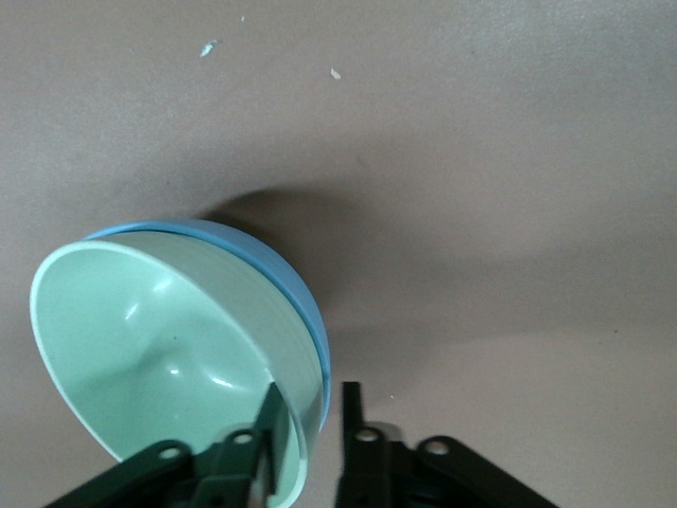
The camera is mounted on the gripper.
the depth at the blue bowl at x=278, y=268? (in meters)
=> Roughly 0.161 meters from the viewpoint.
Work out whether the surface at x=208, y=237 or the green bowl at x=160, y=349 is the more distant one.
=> The green bowl at x=160, y=349, I'd say.
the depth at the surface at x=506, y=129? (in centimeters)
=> The surface at x=506, y=129 sits about 16.9 centimeters away.
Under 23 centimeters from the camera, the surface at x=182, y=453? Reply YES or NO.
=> YES
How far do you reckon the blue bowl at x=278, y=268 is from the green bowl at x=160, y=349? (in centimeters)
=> It comes to 9.4 centimeters.
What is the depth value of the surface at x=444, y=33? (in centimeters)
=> Depth: 16.1 centimeters.
